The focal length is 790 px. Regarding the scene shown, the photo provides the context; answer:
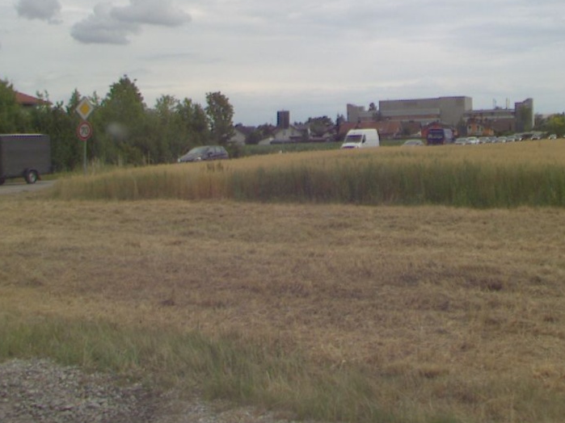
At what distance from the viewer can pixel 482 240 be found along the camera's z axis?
41.5 feet

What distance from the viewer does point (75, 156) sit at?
55.7 m

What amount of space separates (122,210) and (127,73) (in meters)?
46.9

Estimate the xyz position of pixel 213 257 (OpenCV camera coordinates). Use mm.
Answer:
(-976, 619, 11399)

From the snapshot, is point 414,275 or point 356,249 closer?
point 414,275

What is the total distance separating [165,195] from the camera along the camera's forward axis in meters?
21.5

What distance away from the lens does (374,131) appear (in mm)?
77867

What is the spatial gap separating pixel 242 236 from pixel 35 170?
26195mm

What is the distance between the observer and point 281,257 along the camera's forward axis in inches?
451

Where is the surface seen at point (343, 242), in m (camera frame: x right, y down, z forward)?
(1.00, 0.47, 13.07)

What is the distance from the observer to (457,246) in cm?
1227

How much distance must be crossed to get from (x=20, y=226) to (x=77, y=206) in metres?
3.75

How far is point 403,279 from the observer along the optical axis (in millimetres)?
9205

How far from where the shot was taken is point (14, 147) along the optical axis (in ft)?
121

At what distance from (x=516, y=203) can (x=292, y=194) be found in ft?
18.7

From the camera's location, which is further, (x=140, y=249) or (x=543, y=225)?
(x=543, y=225)

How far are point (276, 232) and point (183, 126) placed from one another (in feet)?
185

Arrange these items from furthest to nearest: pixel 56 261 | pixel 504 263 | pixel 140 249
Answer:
1. pixel 140 249
2. pixel 56 261
3. pixel 504 263

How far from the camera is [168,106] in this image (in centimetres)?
7927

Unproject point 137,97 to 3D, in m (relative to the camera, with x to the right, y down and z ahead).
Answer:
(-11.75, -8.97, 64.34)

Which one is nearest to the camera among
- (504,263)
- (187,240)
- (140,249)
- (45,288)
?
(45,288)

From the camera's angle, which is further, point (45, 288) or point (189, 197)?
point (189, 197)

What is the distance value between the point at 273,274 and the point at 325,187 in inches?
425
